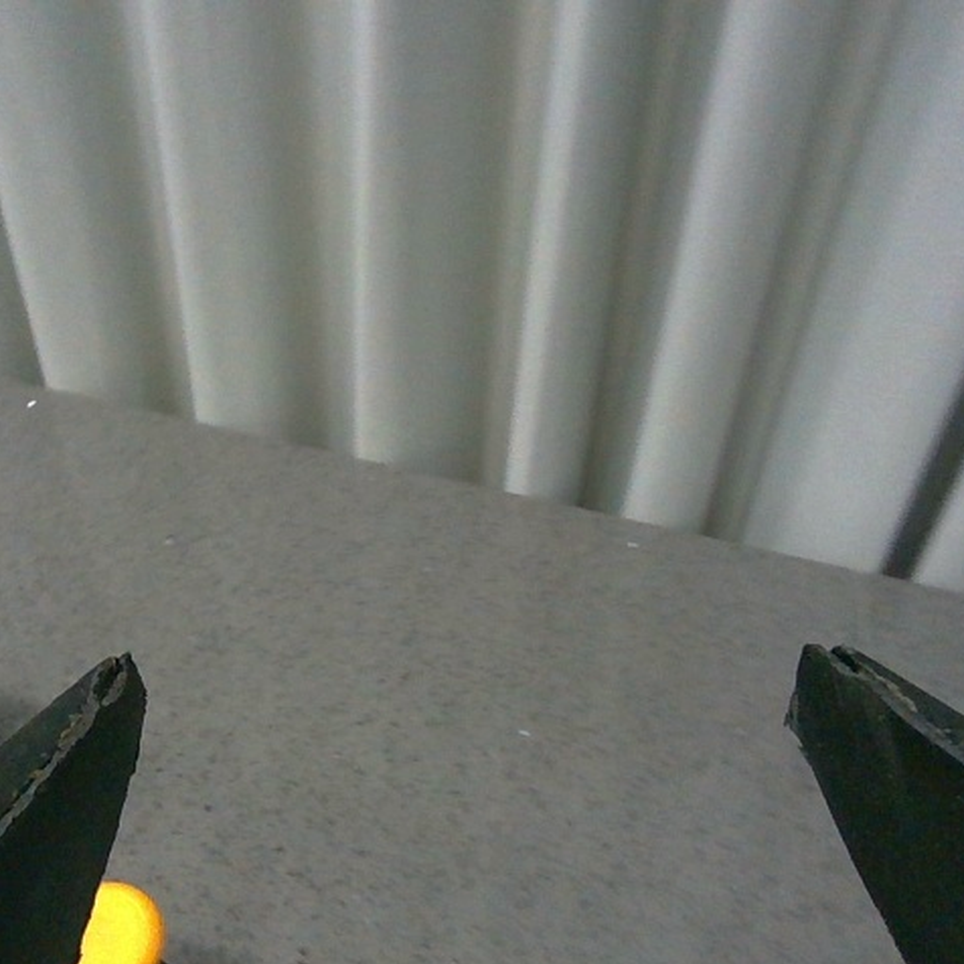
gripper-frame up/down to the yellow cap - Down by 0.162 meters
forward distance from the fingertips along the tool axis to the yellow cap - 0.062 meters
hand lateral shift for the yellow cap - Left by 0.083 meters
